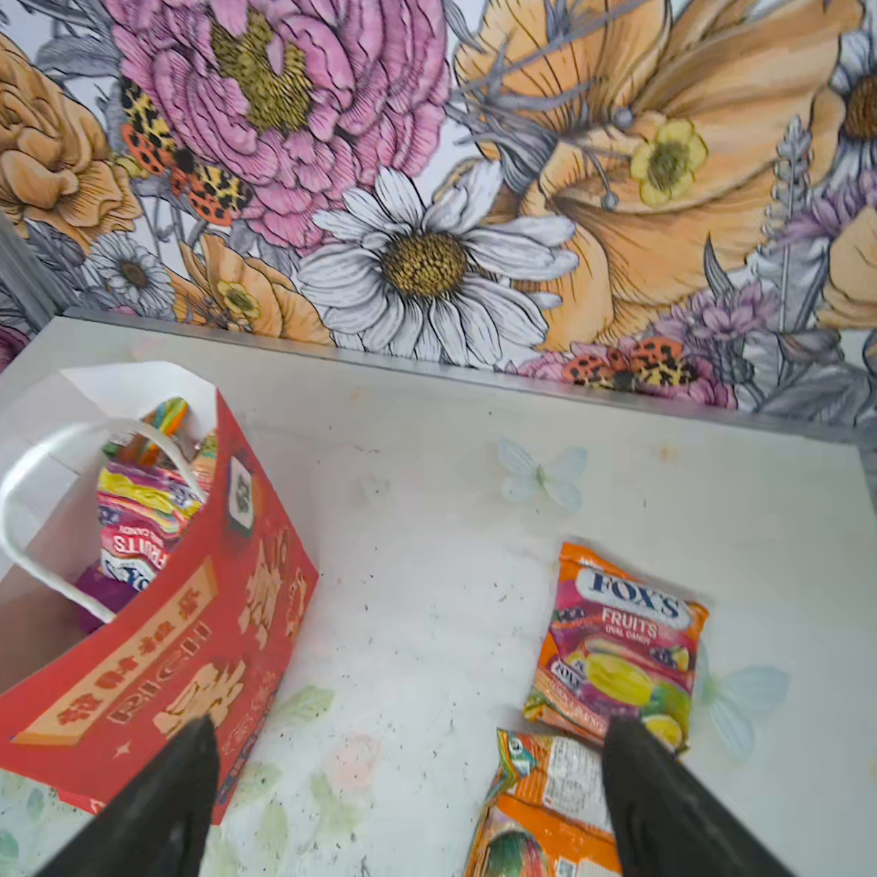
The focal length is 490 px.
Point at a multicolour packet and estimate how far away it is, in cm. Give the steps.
Pixel: (616, 665)
Edges: (600, 743), (639, 584)
Size in the image = √((639 - 600)² + (743 - 584)²) = 164 px
Real size ≈ 13.1 cm
Distance from the camera = focal length · real size / size in the image = 490 · 13.1 / 164 = 39.1 cm
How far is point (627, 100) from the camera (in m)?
0.40
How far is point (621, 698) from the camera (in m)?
0.40
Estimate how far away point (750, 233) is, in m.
0.45
